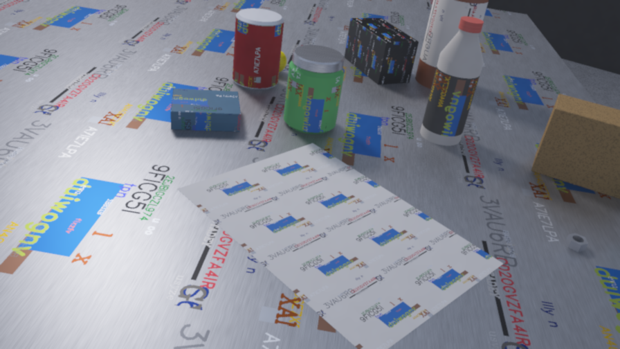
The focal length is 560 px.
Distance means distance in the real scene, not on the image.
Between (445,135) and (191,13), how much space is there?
0.649 metres

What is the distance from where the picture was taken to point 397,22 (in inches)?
51.83

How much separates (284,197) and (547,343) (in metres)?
0.307

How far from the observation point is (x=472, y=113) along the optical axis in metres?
0.916

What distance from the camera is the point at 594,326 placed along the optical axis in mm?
528

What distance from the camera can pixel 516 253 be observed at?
2.001 feet

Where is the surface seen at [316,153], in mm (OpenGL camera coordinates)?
(9, 28, -741)

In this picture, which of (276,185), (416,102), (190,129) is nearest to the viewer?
(276,185)

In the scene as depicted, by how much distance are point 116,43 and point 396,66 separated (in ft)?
1.609

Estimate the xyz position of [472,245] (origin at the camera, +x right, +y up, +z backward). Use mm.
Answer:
(176, -77, -611)

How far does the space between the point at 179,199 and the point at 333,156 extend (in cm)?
21.9

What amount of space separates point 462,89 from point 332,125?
18.3 cm

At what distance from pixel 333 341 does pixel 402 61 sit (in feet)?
2.007

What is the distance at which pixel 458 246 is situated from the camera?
606 millimetres

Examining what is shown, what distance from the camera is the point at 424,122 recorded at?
0.815m

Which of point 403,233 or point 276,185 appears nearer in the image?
point 403,233

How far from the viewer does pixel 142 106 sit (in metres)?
0.794

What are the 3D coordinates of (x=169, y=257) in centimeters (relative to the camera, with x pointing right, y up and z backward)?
(-13.4, -7.9, -53.6)

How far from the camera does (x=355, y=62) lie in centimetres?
103.1

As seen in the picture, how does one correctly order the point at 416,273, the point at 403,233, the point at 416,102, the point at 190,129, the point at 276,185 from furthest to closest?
1. the point at 416,102
2. the point at 190,129
3. the point at 276,185
4. the point at 403,233
5. the point at 416,273

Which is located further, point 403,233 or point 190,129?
point 190,129

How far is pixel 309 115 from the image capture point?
30.07 inches
